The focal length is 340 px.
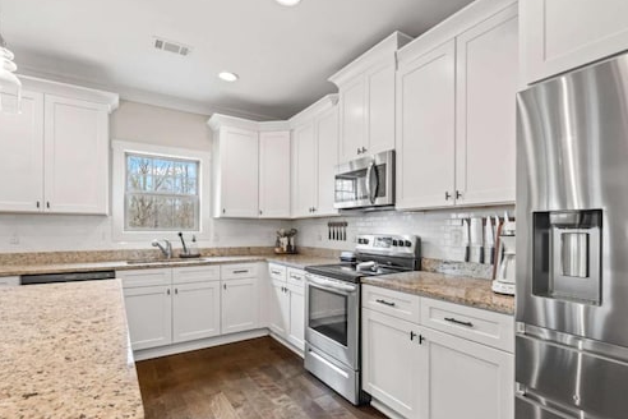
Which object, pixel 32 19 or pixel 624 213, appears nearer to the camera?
pixel 624 213

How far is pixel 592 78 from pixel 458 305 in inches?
42.8

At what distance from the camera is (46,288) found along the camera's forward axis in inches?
72.8

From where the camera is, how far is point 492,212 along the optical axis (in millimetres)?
2176

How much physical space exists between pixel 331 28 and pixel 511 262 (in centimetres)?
207

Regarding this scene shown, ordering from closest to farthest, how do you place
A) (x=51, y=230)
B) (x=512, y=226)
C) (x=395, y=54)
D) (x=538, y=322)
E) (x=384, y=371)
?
(x=538, y=322) → (x=512, y=226) → (x=384, y=371) → (x=395, y=54) → (x=51, y=230)

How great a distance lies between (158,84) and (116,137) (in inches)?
28.3

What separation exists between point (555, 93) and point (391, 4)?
4.79ft

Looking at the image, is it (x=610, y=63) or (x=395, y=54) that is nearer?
(x=610, y=63)

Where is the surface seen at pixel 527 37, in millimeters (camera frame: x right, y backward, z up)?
(889, -1397, 708)

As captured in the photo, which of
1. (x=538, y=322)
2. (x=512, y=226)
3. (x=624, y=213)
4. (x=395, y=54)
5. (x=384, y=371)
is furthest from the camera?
(x=395, y=54)

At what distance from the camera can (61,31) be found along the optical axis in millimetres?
2819

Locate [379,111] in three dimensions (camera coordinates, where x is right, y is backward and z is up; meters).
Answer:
(0.53, -2.72, 0.76)

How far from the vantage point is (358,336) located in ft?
7.47

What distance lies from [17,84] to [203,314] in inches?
94.3

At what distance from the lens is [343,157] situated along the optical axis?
3124 millimetres

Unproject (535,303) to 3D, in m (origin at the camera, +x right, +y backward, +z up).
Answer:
(0.87, -1.25, -0.37)

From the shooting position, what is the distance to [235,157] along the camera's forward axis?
412 centimetres

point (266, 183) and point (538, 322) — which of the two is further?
point (266, 183)

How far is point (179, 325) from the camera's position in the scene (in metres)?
3.40

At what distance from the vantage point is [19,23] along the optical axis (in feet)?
8.96

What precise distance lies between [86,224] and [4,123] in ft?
3.44

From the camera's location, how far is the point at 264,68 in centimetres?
331
